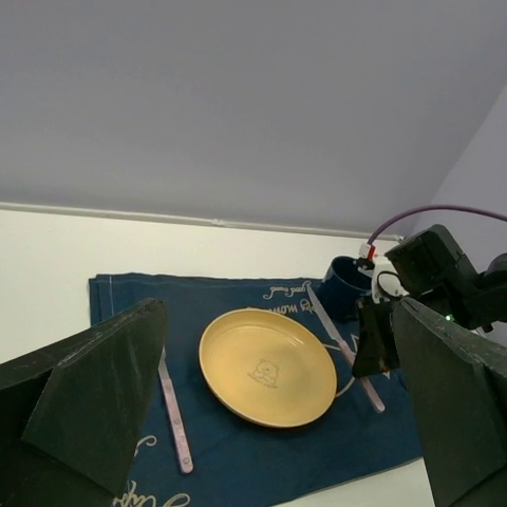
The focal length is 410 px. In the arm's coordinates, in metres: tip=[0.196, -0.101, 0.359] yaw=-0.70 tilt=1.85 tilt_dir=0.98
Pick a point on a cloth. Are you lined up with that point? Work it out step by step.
Cloth: at (248, 465)
Going straight down, the gripper lands: below the picture
Error right in the picture ≈ 0.082 m
Error up in the picture ≈ 0.143 m
Picture right, in the arm's axes = (cos(yaw), sin(yaw)) = (cos(-0.70), sin(-0.70)) = (0.765, -0.644)
Picture up, in the arm's axes = (-sin(yaw), cos(yaw)) = (0.644, 0.765)
Move = error right × picture right + error up × picture up = 0.082 × (0.765, -0.644) + 0.143 × (0.644, 0.765) = (0.155, 0.057) m
Goal = tip + move = (0.196, -0.101) + (0.155, 0.057) = (0.351, -0.044) m
Length of the move = √(0.155² + 0.057²) = 0.165 m
Lined up (within 0.02 m)? 0.165 ≥ 0.02, so no
